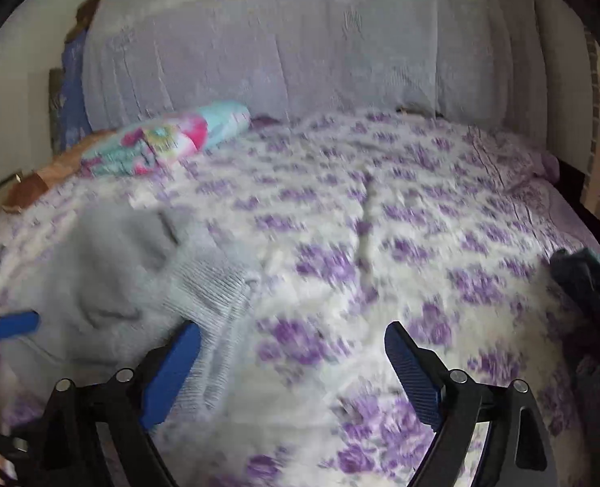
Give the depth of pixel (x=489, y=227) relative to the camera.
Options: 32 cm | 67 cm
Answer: 32 cm
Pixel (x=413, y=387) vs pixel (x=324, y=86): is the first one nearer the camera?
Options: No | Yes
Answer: Yes
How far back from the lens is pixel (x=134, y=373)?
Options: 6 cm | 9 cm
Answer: 6 cm
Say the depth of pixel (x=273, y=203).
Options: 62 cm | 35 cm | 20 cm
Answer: 35 cm
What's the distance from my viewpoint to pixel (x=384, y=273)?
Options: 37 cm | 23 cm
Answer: 23 cm
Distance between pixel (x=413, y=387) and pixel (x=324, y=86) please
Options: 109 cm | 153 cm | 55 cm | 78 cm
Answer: 78 cm
